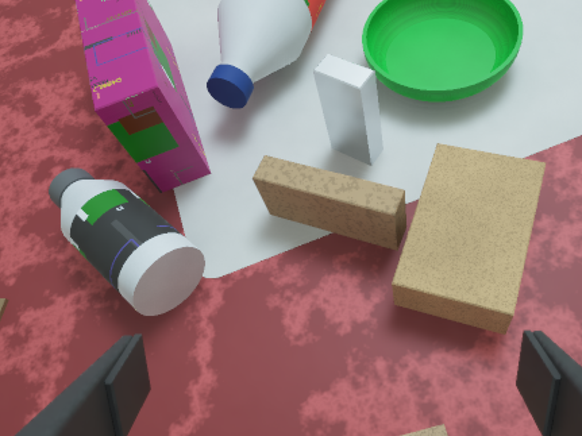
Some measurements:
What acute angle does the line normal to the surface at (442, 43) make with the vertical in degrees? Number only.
0

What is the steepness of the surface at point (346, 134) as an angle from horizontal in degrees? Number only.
90

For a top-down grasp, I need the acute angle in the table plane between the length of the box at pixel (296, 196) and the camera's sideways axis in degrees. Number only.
24

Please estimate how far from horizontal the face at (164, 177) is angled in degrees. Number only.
90

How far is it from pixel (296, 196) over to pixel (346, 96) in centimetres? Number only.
7

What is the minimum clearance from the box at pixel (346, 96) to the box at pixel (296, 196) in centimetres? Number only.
4

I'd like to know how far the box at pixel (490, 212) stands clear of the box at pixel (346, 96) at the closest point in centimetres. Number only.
4

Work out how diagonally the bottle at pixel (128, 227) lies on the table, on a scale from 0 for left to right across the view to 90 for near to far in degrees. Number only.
45

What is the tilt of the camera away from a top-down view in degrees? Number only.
33

